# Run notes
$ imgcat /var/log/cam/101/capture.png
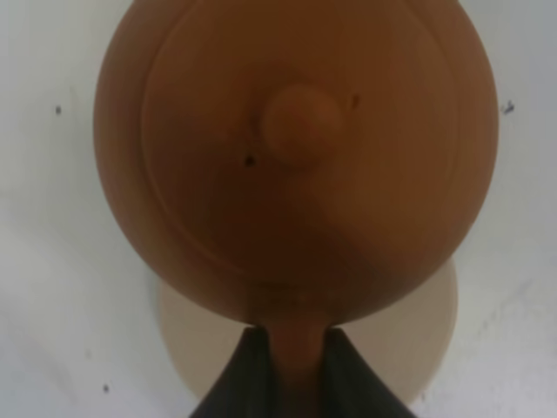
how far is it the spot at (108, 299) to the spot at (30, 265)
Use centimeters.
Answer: 3.3cm
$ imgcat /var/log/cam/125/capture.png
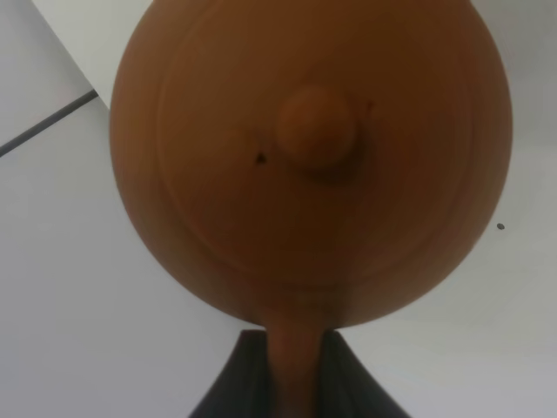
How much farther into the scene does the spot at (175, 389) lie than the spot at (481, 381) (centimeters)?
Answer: 5.9cm
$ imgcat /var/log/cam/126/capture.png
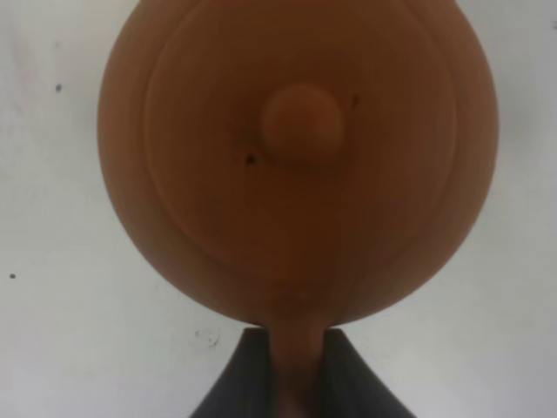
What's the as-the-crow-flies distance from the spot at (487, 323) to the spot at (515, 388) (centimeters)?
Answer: 3.2cm
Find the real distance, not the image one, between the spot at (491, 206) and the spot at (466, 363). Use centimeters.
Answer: 6.7cm
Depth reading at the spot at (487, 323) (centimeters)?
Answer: 21.3cm
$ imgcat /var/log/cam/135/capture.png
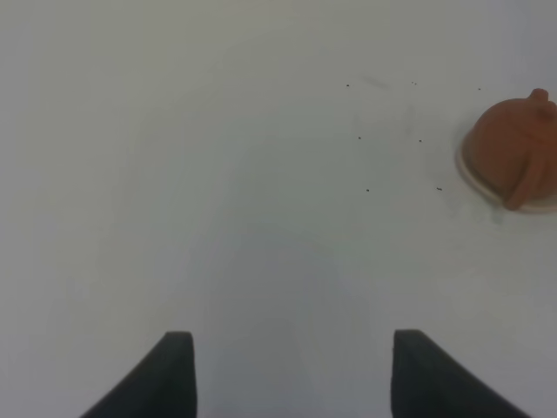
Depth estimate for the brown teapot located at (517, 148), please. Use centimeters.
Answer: 39.7cm
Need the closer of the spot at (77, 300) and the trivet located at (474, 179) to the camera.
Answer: The spot at (77, 300)
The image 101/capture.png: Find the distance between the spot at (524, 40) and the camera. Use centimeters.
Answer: 17.4cm
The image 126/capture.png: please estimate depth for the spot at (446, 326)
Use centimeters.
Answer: 21.6cm
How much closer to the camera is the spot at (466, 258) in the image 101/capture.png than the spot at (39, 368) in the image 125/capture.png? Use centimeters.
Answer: 13.2cm
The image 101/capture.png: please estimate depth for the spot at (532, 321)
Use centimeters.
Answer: 19.3cm
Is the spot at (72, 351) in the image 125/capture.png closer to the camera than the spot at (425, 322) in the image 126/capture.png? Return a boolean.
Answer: False
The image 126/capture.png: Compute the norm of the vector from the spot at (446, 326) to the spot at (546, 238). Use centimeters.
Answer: 5.1cm
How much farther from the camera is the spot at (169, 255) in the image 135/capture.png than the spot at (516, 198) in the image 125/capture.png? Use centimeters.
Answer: 17.9cm
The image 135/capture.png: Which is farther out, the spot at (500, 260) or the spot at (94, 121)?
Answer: The spot at (94, 121)
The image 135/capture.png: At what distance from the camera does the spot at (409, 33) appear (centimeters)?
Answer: 52.0cm
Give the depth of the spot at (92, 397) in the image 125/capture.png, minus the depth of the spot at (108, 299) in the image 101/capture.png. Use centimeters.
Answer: 11.5cm
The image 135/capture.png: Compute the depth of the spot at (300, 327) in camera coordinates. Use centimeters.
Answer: 35.2cm
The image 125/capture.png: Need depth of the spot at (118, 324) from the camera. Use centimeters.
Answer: 31.2cm
